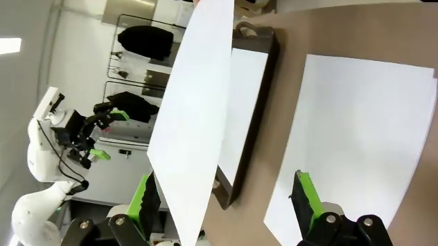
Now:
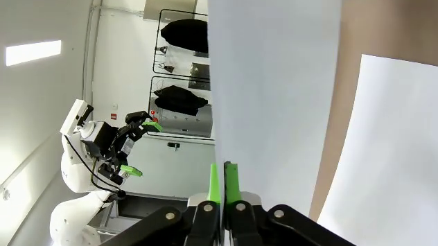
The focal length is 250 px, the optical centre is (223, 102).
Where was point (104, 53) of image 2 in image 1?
[61, 55]
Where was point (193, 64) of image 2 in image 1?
[148, 71]
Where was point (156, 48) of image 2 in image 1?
[112, 53]
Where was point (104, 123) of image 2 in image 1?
[75, 111]
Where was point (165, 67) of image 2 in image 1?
[119, 72]
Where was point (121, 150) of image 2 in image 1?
[90, 137]
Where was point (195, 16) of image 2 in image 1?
[152, 24]
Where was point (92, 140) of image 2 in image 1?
[63, 126]
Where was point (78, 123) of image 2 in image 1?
[51, 110]
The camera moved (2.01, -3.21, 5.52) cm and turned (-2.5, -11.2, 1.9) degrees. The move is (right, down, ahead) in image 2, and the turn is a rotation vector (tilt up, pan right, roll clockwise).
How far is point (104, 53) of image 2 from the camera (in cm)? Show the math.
Same point in image 1: (61, 55)
Lens distortion: too large to triangulate
Depth ≈ 383.3 cm
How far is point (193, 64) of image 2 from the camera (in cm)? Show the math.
Same point in image 1: (148, 71)
Lens distortion: small
Corrected for the turn = (148, 71) rotated by (2.5, 11.2, -1.9) degrees = (198, 63)
Parallax in x = 198 - 193 = 5 px, too small to triangulate
Depth ≈ 410.9 cm
